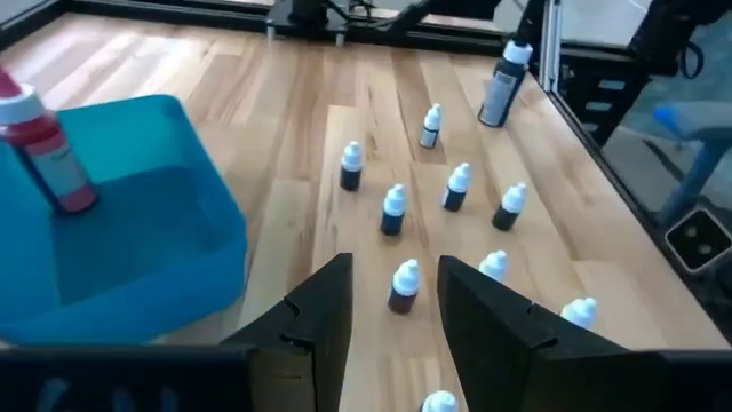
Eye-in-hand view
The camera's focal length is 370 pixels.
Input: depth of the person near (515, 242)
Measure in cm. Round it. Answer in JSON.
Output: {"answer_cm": null}
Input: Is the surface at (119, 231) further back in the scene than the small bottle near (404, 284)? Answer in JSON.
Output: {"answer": true}
